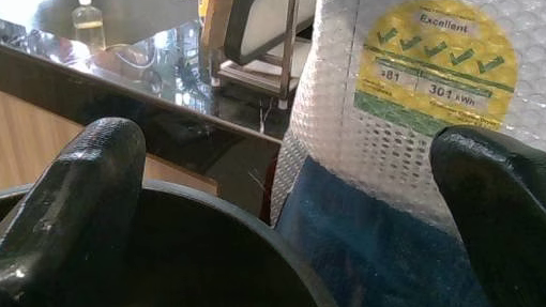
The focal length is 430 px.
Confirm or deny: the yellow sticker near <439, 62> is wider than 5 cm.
Yes.
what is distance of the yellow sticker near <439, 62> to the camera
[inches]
9.2 in.
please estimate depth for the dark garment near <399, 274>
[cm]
32.2 cm.
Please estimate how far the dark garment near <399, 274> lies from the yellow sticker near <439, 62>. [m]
0.177 m.
